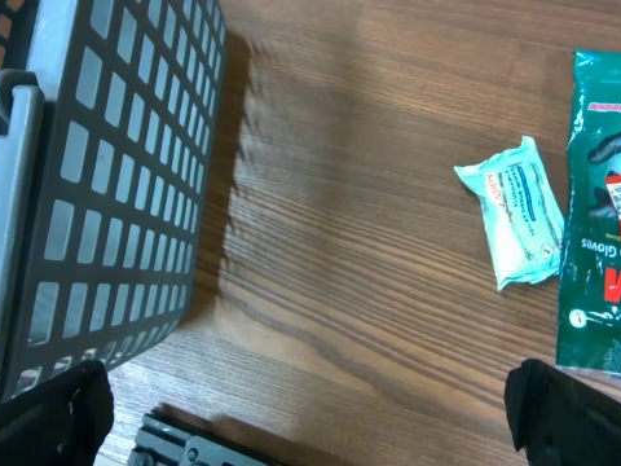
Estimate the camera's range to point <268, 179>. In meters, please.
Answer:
0.428 m.
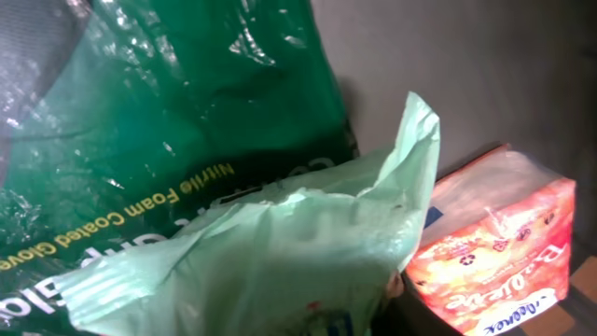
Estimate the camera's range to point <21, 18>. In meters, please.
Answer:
0.063 m.
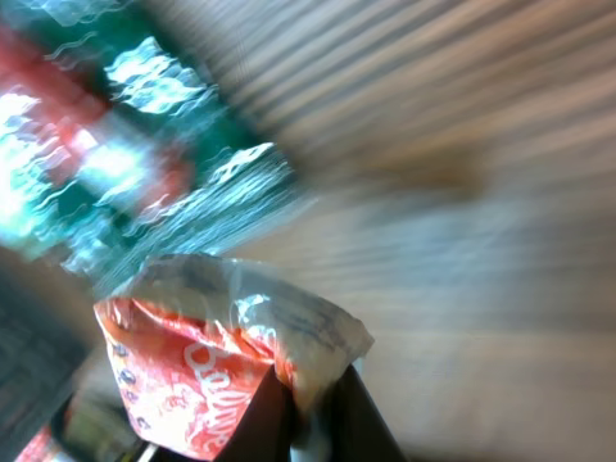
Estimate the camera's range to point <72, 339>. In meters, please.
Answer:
0.483 m.
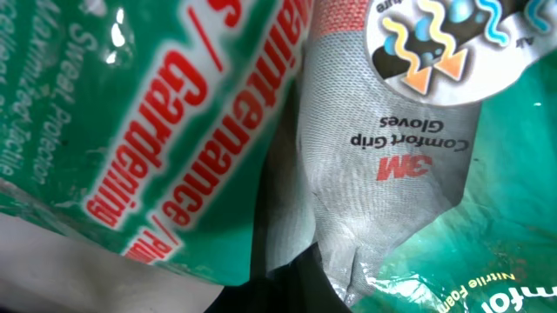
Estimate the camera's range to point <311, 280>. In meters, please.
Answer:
0.064 m.
